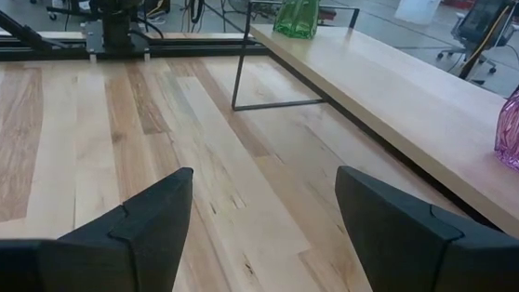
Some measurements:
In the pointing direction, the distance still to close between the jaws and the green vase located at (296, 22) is 338 mm.
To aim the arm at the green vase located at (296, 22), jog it 70 mm to the right and 43 mm up.
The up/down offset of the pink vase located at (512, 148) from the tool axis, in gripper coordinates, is 32 mm down.
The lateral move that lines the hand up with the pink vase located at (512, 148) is 183 mm to the right.
